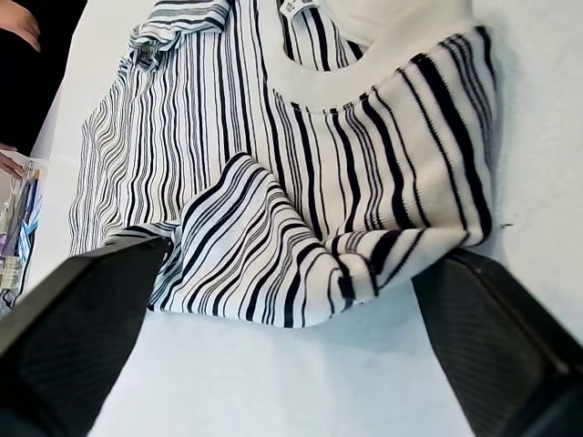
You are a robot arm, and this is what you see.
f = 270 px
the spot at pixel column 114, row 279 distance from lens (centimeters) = 7.0
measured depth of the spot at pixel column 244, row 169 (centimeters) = 13.1
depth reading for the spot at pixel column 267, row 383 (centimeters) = 13.1
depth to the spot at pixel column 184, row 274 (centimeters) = 16.3
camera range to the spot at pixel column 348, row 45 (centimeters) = 12.1
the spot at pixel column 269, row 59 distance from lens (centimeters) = 15.2
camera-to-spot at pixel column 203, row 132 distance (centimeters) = 19.5
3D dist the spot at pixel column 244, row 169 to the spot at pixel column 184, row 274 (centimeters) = 7.6
